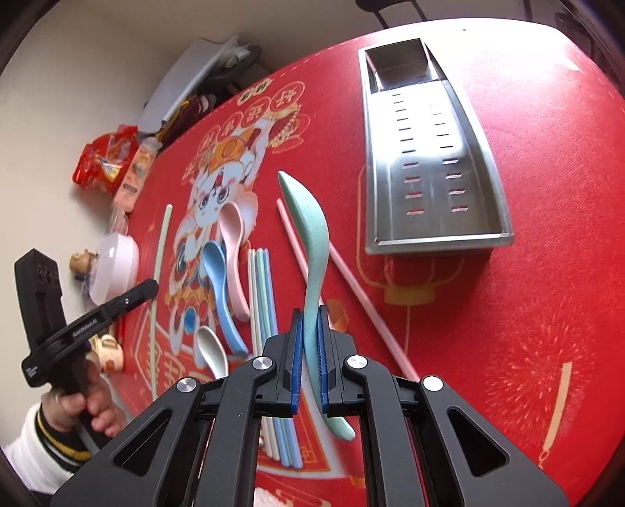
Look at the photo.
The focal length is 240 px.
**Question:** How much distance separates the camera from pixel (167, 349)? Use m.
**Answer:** 0.322

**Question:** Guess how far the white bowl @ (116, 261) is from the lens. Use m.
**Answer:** 0.418

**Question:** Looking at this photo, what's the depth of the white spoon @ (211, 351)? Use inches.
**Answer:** 9.6

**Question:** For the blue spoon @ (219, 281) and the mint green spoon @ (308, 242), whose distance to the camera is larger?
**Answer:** blue spoon

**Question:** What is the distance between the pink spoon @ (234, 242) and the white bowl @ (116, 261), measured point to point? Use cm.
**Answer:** 37.4

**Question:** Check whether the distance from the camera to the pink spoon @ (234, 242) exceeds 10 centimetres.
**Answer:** Yes

